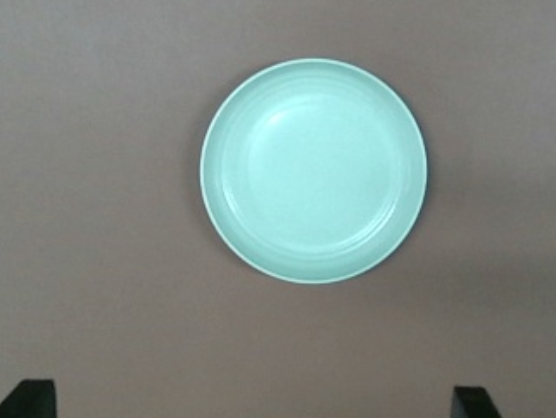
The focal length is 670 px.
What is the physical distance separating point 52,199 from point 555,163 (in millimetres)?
465

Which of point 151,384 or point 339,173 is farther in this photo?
point 151,384

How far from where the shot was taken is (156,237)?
0.628m

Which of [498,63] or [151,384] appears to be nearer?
[498,63]

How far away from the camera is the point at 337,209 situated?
614mm

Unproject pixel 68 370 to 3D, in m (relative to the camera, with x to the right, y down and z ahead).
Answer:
(-0.199, 0.153, 0.652)

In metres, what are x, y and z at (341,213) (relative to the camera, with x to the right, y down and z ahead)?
(0.058, 0.003, 0.614)

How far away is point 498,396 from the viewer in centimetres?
64.8

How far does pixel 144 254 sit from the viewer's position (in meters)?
0.631

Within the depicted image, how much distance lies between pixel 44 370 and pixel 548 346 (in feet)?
1.578

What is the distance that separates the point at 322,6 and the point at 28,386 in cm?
50.3

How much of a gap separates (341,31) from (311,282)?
226 millimetres

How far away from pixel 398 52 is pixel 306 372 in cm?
31.1

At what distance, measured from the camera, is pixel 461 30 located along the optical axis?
1.934ft

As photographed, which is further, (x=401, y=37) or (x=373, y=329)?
(x=373, y=329)

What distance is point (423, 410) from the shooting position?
0.651 meters

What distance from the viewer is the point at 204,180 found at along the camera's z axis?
0.593 meters

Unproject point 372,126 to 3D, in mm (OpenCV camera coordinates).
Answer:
(85, -75, 600)

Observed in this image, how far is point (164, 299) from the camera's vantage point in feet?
2.093

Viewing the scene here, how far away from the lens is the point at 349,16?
0.589 meters

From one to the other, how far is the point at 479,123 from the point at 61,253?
1.327 ft
